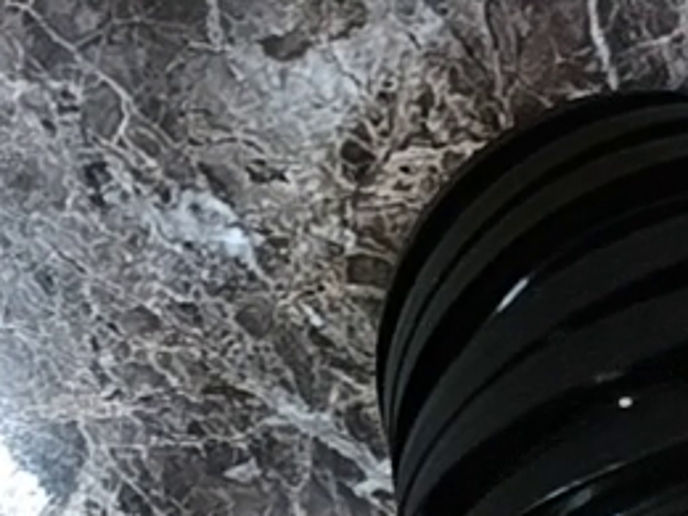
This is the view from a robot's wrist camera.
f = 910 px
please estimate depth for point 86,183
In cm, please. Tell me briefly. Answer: The distance between the lens and point 86,183 is 15.4 centimetres.
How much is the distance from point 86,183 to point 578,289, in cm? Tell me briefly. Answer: The real-world distance between point 86,183 and point 578,289 is approximately 9.4 centimetres.
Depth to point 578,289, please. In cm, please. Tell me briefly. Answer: The z-distance from the camera to point 578,289 is 9.4 centimetres.
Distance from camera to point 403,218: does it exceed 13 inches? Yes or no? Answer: no
